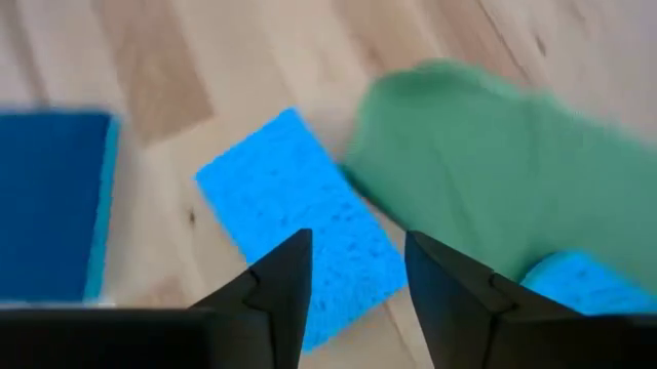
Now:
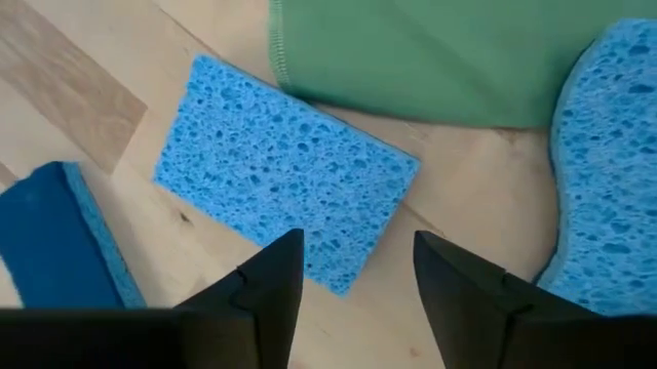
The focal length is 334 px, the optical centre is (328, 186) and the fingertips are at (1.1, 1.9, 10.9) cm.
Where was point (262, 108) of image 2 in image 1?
[319, 172]
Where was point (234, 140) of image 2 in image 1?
[283, 183]
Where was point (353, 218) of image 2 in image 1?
[347, 292]
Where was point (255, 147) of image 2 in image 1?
[297, 197]
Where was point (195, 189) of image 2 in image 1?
[227, 203]
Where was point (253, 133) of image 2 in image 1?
[301, 186]
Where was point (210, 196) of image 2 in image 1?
[237, 215]
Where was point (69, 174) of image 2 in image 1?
[110, 126]
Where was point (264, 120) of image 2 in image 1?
[316, 181]
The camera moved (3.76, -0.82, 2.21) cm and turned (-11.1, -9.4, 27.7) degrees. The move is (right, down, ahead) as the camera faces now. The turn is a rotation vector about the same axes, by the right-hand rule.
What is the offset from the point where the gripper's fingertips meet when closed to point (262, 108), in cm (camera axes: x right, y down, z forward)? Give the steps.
Same point in image 1: (319, 172)
Lens distortion: small
Without the rotation = (319, 172) rotated by (11.1, 9.4, -27.7) degrees = (351, 101)
Shift in x = 351 - 262 = 89 px
Pixels from centre = 351 - 328 = 23 px
Depth = (focal length * move right - pixels from centre * move ahead) / shift = (334 * 3.76 - 23 * 2.21) / 89 = (1255.84 - 50.83) / 89 = 1205.01 / 89 = 13.5 cm
Right of the camera = (x - centre x) * depth / focal length = (262 - 328) * 13.5 / 334 = -2.7 cm
Down from the camera = (y - centre y) * depth / focal length = (108 - 186) * 13.5 / 334 = -3.2 cm
Offset = (right, down, depth) - fingertips = (-2.7, -3.2, 13.5) - (1.1, 1.9, 10.9) = (-3.8, -5.1, 2.6) cm
Between the fingers? no
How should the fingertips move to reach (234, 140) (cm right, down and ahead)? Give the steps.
Same point in image 1: (283, 183)
Lens distortion: small
Without the rotation = (283, 183) rotated by (11.1, 9.4, -27.7) degrees = (324, 129)
Shift in x = 324 - 234 = 90 px
Pixels from centre = 324 - 328 = -4 px
Depth = (focal length * move right - pixels from centre * move ahead) / shift = (334 * 3.76 - (-4) * 2.21) / 90 = (1255.84 - (-8.84)) / 90 = 1264.68 / 90 = 14.1 cm
Right of the camera = (x - centre x) * depth / focal length = (234 - 328) * 14.1 / 334 = -4.0 cm
Down from the camera = (y - centre y) * depth / focal length = (140 - 186) * 14.1 / 334 = -1.9 cm
Offset = (right, down, depth) - fingertips = (-4.0, -1.9, 14.1) - (1.1, 1.9, 10.9) = (-5.1, -3.8, 3.2) cm
Between the fingers? no
